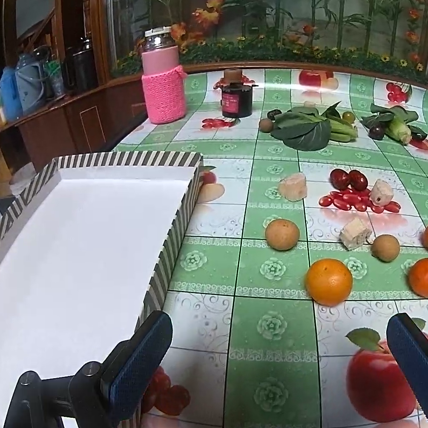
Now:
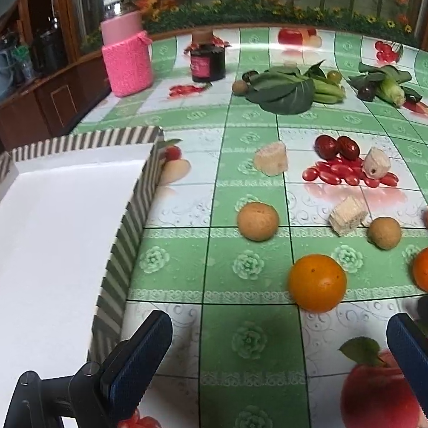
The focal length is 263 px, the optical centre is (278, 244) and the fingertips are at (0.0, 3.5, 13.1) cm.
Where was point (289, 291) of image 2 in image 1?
[306, 289]
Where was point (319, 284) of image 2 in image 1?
[330, 280]
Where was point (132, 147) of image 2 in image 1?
[174, 168]
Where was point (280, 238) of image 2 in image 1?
[300, 249]
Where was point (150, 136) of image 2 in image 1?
[191, 161]
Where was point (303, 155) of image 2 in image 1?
[320, 185]
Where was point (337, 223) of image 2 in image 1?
[347, 238]
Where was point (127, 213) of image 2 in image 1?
[176, 218]
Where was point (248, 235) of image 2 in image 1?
[274, 245]
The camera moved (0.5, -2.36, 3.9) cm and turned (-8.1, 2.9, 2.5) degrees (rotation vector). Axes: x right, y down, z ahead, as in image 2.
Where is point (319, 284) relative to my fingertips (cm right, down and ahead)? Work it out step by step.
Match in image 1: (330, 280)
Lens distortion: small
Without the rotation = (330, 280) rotated by (8.1, -2.9, -2.5) degrees = (317, 240)
Shift in y = 240 - 284 = -44 px
Pixels from centre = 240 - 244 = -4 px
Depth = (focal length × move down - pixels from centre × move ahead) / shift = (263 × (-2.36) - (-4) × 3.9) / (-44) = (-620.68 - (-15.6)) / (-44) = -605.08 / (-44) = 13.8 cm
Right of the camera = (x - centre x) × depth / focal length = (319 - 278) × 13.8 / 263 = 2.2 cm
Down from the camera = (y - centre y) × depth / focal length = (284 - 244) × 13.8 / 263 = 2.1 cm
Offset = (right, down, depth) - fingertips = (2.2, 2.1, 13.8) - (0.0, 3.5, 13.1) = (2.2, -1.4, 0.7) cm
If I closed now, would that point be between the fingertips? maybe
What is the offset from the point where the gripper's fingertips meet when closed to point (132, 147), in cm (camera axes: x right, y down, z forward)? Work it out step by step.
Match in image 1: (174, 168)
Lens distortion: too large to triangulate
Depth ≈ 20.9 cm
Right of the camera ≈ -13.9 cm
Down from the camera ≈ -9.3 cm
Offset = (right, down, depth) - fingertips = (-13.9, -9.3, 20.9) - (0.0, 3.5, 13.1) = (-13.9, -12.8, 7.8) cm
If I closed now, would that point be between the fingertips? no
